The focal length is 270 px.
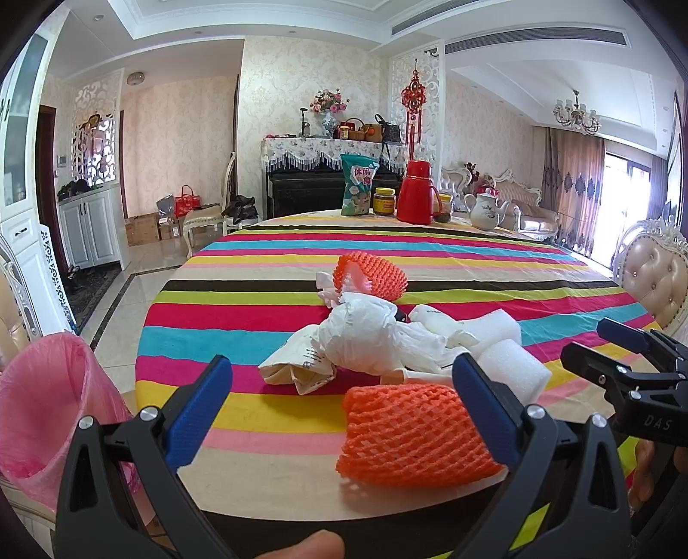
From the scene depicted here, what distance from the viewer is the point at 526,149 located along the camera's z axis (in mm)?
3925

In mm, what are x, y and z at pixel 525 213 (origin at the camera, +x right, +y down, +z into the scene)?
(3164, -1191, 3682)

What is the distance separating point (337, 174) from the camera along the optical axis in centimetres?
247.5

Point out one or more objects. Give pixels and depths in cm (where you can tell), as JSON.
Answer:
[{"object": "red thermos", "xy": [416, 194], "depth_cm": 88.6}, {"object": "pink-lined bin", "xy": [47, 413]}, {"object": "white teapot", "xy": [486, 210], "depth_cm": 89.8}, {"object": "snack bag", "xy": [359, 185], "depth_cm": 92.3}, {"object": "striped tablecloth", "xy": [267, 310], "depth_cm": 37.4}, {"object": "white plastic bag", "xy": [366, 336], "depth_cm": 21.0}]

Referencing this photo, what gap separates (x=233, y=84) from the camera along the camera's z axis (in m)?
2.873

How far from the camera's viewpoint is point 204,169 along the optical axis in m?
3.307

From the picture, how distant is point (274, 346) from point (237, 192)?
2668mm

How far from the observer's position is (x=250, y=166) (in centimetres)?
244.7

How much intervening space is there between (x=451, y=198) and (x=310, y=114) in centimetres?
221.1

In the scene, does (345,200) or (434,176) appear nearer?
(345,200)

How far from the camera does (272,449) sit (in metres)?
0.181

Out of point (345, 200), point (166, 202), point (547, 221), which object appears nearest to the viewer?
point (345, 200)

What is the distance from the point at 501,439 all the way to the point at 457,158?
13.996 feet

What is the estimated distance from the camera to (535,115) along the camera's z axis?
11.125 feet

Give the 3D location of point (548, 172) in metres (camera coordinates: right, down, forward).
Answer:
(4.171, -2.233, 3.817)

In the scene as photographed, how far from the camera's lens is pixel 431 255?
2.049ft

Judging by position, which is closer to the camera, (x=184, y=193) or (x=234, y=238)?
(x=234, y=238)

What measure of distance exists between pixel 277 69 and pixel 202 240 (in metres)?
2.204
